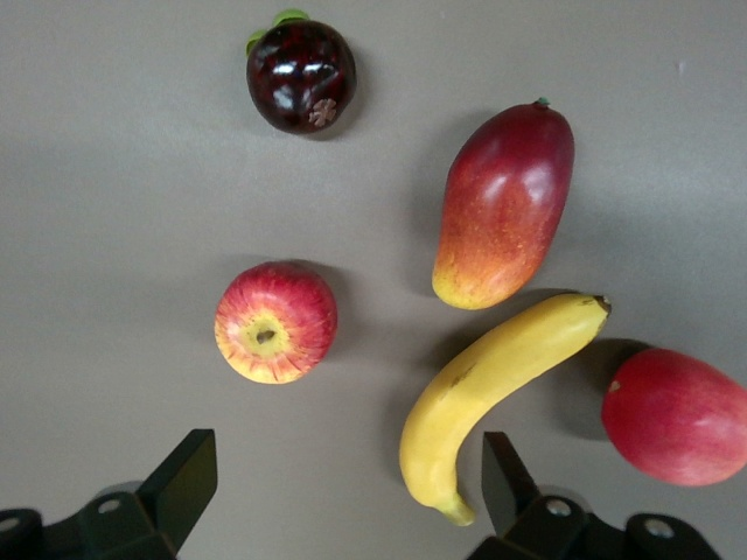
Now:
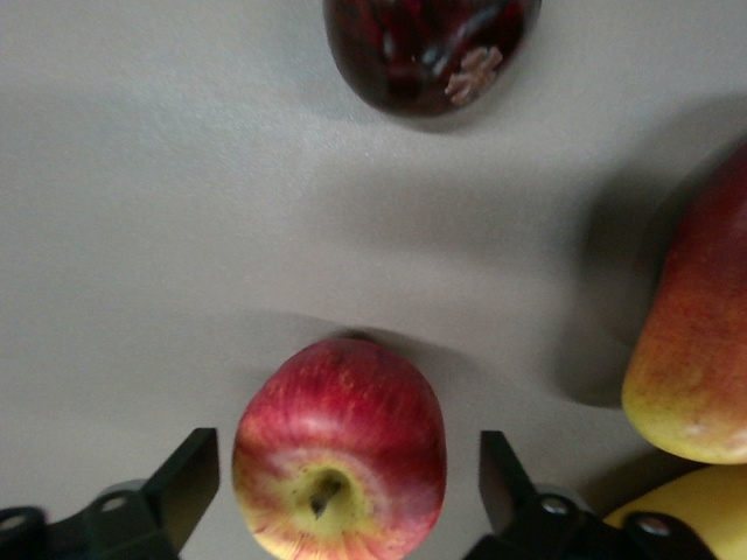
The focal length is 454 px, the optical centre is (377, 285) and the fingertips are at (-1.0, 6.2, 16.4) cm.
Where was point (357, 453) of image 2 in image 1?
[277, 305]
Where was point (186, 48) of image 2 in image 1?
[175, 99]
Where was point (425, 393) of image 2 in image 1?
[318, 281]
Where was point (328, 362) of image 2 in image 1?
[263, 266]
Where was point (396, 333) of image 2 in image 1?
[310, 261]
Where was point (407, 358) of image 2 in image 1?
[315, 271]
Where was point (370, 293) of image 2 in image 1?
[293, 238]
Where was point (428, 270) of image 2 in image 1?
[324, 222]
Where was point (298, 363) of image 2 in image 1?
[247, 269]
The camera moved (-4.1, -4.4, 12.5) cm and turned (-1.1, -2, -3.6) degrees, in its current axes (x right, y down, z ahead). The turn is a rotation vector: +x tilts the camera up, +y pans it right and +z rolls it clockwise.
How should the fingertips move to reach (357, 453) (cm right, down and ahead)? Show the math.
In image 1: (277, 305)
Lens distortion: small
Corrected for the turn = (277, 305) rotated by (1.1, 2, 3.6) degrees = (293, 290)
Parallax in y = 290 − 453 = -163 px
Pixels from centre = 290 − 285 = 5 px
Depth = (focal length × move down − pixels from centre × move ahead) ÷ parallax = (454 × (-4.4) − 5 × 12.5) ÷ (-163) = (-1997.6 − 62.5) ÷ (-163) = -2060.1 ÷ (-163) = 12.6 cm
Right of the camera = (x − centre x) × depth ÷ focal length = (357 − 377) × 12.6 ÷ 454 = -0.6 cm
Down from the camera = (y − centre y) × depth ÷ focal length = (453 − 285) × 12.6 ÷ 454 = 4.7 cm
From the fingertips = (right, down, depth) − fingertips = (-0.6, 4.7, 12.6) − (-1.0, 6.2, 16.4) = (0.4, -1.5, -3.8) cm
If I closed now, would that point be between the fingertips? no
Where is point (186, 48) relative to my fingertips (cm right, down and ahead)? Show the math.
In image 1: (175, 99)
Lens distortion: small
Corrected for the turn = (175, 99) rotated by (1.1, 2, 3.6) degrees = (204, 80)
Parallax in y = 80 − 48 = 32 px
Pixels from centre = 80 − 285 = -205 px
Depth = (focal length × move down − pixels from centre × move ahead) ÷ parallax = (454 × (-4.4) − (-205) × 12.5) ÷ 32 = (-1997.6 − (-2562.5)) ÷ 32 = 564.9 ÷ 32 = 17.7 cm
Right of the camera ≈ -7.6 cm
Down from the camera ≈ -9.3 cm
From the fingertips = (right, down, depth) − fingertips = (-7.6, -9.3, 17.7) − (-1.0, 6.2, 16.4) = (-6.6, -15.5, 1.3) cm
If I closed now, would that point be between the fingertips? no
